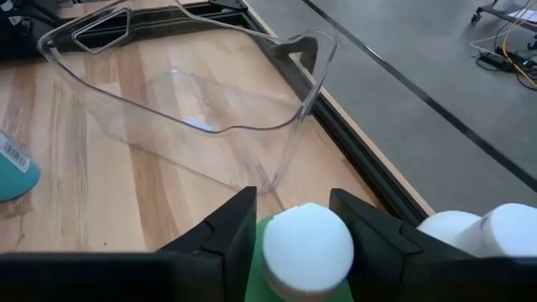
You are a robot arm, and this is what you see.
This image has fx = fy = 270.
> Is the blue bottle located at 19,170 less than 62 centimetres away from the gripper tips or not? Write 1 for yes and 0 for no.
1
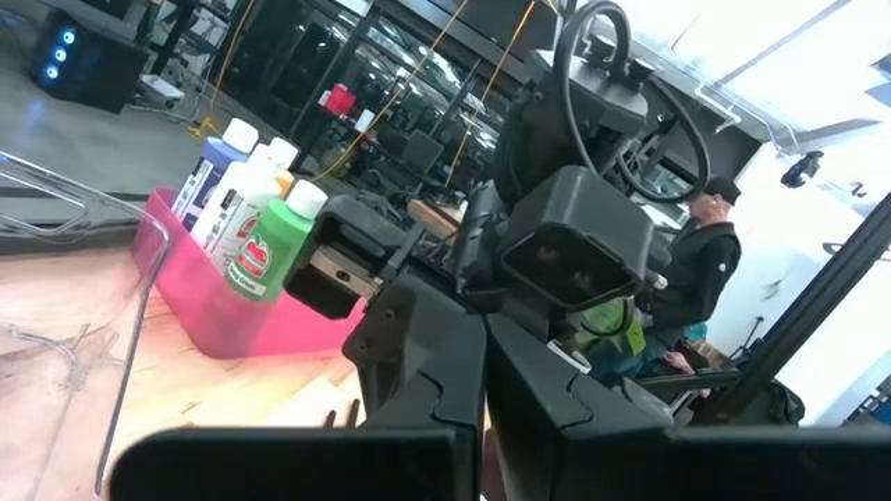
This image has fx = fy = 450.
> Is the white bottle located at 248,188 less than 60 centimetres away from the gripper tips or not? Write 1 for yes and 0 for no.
1
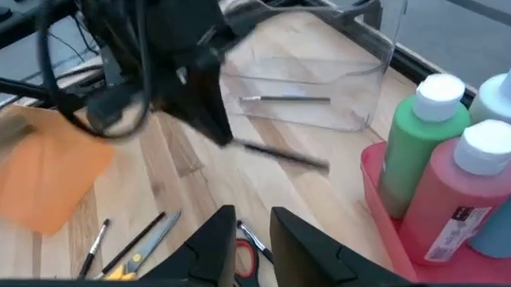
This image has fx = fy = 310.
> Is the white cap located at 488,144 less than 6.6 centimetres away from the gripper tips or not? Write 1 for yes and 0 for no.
0
